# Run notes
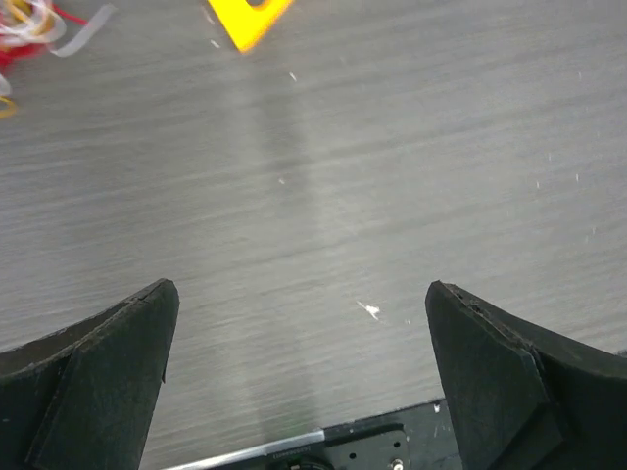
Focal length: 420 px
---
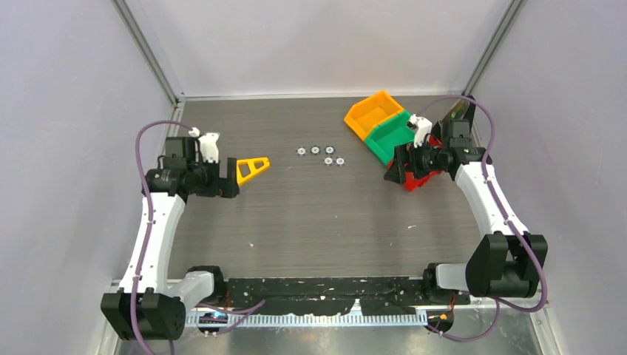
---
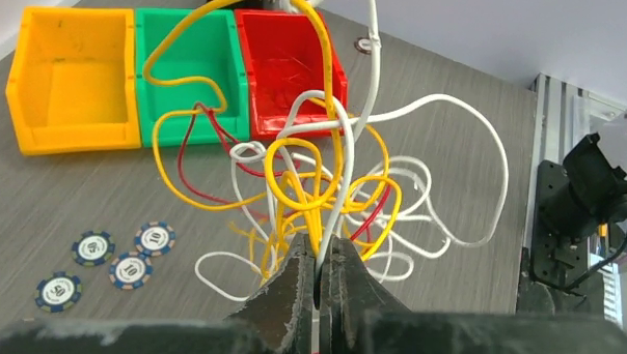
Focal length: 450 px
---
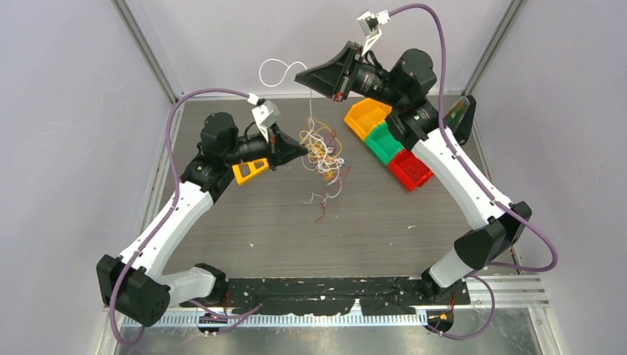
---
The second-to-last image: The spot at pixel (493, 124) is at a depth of 67.3 centimetres.
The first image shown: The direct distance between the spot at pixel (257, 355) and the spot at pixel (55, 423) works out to 27.4 centimetres.
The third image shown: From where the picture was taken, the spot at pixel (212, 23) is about 59.2 centimetres away.
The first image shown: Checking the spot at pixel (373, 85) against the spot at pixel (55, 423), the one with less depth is the spot at pixel (55, 423).
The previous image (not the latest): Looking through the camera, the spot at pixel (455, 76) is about 72.5 centimetres away.
